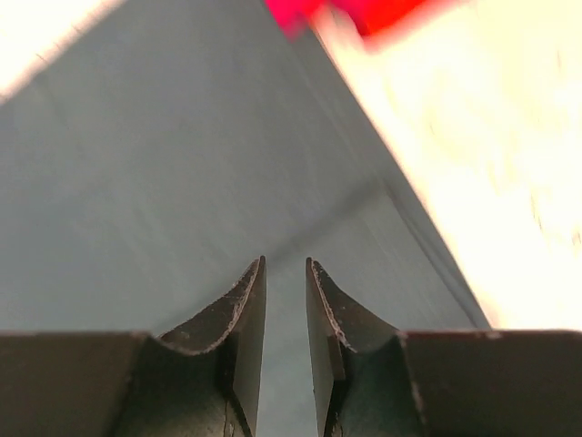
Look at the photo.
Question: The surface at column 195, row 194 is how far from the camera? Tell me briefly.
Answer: Somewhere near 10.6 inches.

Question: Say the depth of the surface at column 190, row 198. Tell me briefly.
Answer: 10.6 inches, roughly.

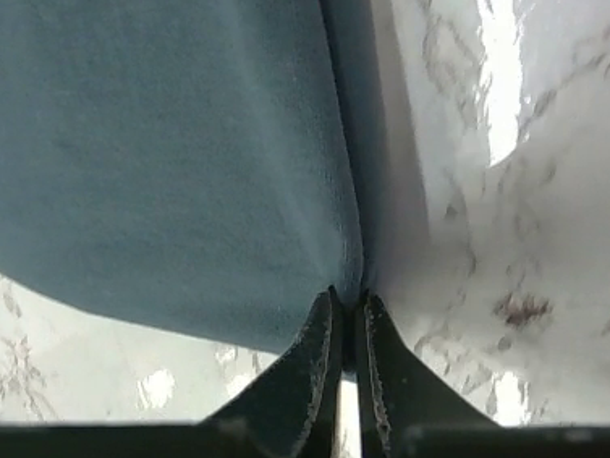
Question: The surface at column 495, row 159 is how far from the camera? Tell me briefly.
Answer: Somewhere near 4.8 inches.

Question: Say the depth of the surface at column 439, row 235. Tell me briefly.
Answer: 5.5 inches, roughly.

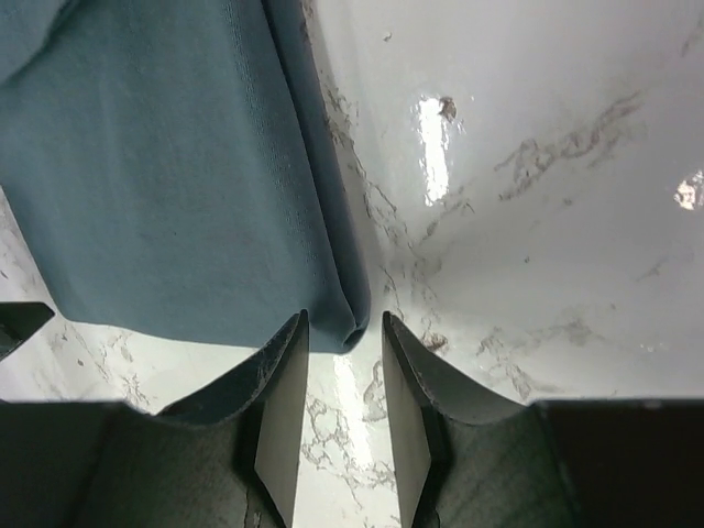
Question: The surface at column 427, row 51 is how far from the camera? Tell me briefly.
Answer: Somewhere near 4.7 inches.

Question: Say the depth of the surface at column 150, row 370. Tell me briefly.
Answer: 11.8 inches, roughly.

